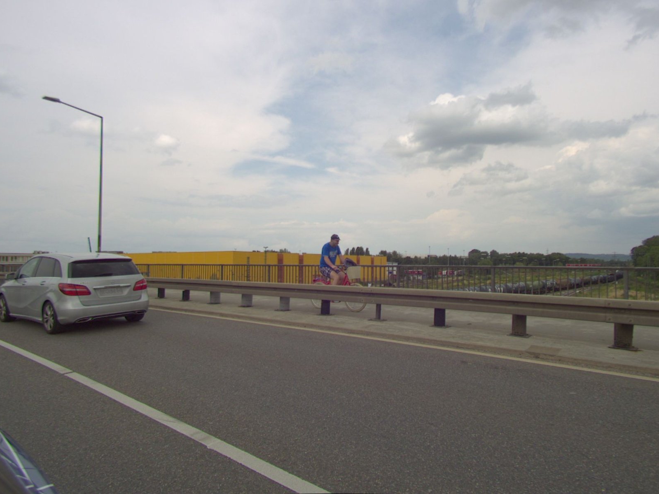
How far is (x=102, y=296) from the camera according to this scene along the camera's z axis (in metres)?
7.25

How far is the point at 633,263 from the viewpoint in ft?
24.6

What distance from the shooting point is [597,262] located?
307 inches

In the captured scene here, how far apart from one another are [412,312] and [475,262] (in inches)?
78.2

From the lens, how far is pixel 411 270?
35.3 feet

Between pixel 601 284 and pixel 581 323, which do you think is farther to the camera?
pixel 601 284

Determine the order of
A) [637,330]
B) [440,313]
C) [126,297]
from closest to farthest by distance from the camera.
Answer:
1. [637,330]
2. [126,297]
3. [440,313]

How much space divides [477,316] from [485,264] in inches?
64.3

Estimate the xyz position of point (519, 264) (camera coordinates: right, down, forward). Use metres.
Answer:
(4.12, 0.37, 8.81)

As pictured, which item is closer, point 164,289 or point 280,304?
point 164,289

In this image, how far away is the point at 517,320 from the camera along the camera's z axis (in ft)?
24.5

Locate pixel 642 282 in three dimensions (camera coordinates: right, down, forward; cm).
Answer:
(578, 63, 746)

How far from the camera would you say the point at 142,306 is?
770 cm

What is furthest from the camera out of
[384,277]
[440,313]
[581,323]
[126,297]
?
[384,277]

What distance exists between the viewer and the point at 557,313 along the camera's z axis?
224 inches

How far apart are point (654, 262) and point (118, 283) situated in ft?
31.7

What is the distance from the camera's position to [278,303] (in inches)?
437

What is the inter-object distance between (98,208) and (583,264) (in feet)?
70.8

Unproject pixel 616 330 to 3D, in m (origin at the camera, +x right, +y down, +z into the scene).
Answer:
(4.41, 1.25, 6.21)

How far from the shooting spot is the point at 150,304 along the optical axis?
778cm

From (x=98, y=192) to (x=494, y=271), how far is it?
20.0 metres

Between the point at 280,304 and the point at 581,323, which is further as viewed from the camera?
the point at 280,304

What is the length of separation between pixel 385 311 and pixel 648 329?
15.1 feet
